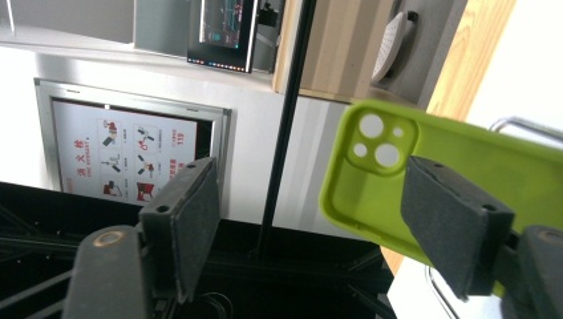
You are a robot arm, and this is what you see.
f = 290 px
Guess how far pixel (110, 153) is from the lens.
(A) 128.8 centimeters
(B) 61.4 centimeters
A
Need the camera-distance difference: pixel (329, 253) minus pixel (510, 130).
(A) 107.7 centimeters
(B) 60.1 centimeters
A
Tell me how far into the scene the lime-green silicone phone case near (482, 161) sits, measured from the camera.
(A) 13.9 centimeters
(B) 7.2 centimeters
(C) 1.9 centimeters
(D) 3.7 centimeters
A
